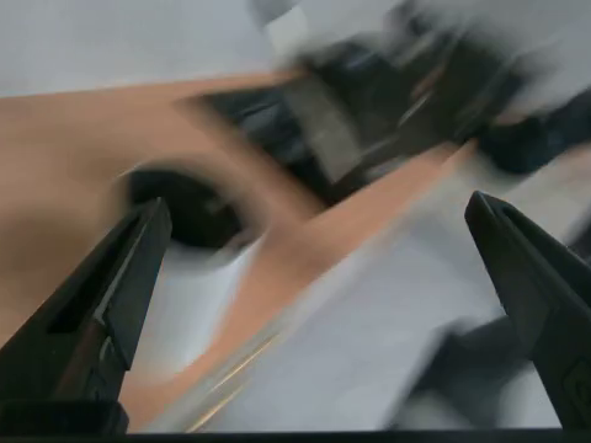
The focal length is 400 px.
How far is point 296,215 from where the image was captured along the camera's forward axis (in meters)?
0.795

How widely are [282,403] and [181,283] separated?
106.0 cm

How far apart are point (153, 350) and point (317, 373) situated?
43.97 inches

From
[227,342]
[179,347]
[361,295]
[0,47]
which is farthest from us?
[361,295]

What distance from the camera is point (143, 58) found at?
89.9 centimetres

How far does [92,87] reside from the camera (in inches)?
32.61

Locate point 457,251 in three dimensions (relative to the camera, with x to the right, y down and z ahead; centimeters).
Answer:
(82.6, 15.5, 205.9)

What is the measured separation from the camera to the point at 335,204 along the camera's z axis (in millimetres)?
876

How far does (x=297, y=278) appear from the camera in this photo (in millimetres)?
671

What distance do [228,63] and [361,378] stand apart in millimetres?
1184

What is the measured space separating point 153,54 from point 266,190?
42.3 centimetres

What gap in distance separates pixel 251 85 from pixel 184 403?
0.927 m

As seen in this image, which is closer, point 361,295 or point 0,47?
point 0,47

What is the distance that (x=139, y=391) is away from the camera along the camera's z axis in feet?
1.407

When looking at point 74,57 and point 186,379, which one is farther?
point 74,57

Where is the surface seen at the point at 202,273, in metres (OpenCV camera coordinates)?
(-0.080, 0.045, 0.344)

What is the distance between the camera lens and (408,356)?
1.658 metres

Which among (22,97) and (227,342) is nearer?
(227,342)

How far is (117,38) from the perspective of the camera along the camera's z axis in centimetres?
83.0

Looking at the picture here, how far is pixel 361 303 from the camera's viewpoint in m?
1.760

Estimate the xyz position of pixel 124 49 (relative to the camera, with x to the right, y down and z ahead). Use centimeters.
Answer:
(-36.2, -36.5, 84.9)

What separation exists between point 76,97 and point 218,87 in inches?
15.18

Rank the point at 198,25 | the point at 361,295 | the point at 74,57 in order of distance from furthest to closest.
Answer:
the point at 361,295 → the point at 198,25 → the point at 74,57
